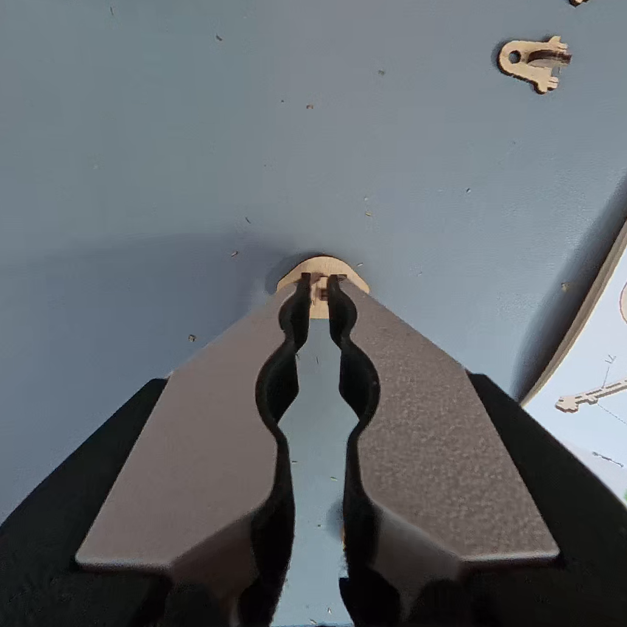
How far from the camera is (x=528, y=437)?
0.265ft

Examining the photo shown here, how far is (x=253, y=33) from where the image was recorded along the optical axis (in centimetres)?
16.2

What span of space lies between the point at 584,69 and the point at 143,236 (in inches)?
6.21

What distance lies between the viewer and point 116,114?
0.551 ft

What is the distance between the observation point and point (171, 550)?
6.5cm

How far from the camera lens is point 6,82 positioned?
0.550 ft

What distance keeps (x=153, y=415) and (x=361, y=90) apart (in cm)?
12.8

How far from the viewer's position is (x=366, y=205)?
0.558ft

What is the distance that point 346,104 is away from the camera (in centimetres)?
16.5

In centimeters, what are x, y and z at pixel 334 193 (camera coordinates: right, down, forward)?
(0.7, -4.1, 17.0)

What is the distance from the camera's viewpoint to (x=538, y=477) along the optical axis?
0.074 meters

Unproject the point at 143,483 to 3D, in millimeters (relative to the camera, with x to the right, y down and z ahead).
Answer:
(-26, 26, 74)

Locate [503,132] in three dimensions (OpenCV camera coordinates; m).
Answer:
(0.064, -0.060, 0.164)

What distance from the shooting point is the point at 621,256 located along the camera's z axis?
6.27 inches
